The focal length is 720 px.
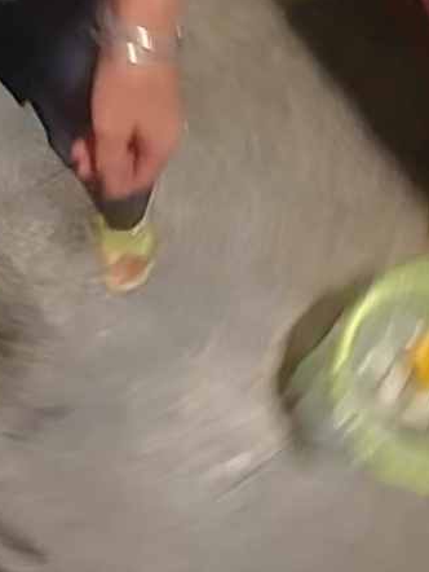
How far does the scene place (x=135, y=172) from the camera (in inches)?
19.11

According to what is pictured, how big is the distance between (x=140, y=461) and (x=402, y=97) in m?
0.799

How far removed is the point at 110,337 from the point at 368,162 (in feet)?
1.769

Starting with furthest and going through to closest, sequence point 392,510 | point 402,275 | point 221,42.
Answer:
point 221,42 > point 392,510 > point 402,275

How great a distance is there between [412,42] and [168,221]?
546 millimetres

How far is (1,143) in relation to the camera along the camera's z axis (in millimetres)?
1212

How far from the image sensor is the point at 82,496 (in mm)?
1135

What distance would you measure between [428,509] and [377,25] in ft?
2.795

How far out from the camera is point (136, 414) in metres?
1.158

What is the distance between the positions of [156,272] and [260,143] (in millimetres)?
297

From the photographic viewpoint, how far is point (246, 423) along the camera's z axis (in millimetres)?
1150

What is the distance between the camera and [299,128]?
1265mm

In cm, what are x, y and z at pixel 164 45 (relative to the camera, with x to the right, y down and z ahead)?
(-2.8, -13.4, 40.5)

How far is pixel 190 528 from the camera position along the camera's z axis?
1.139 metres

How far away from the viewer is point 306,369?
3.291 feet

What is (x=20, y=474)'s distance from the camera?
1137mm

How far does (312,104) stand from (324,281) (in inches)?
12.55

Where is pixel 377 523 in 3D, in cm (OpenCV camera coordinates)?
(25.7, 37.3, 113.1)

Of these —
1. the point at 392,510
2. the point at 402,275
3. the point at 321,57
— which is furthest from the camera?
the point at 321,57

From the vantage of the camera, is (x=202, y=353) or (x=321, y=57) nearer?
(x=202, y=353)

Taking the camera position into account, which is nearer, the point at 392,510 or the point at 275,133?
the point at 392,510

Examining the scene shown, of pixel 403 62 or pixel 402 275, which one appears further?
pixel 403 62

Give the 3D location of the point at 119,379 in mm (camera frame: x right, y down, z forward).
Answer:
(-156, 153, 1170)
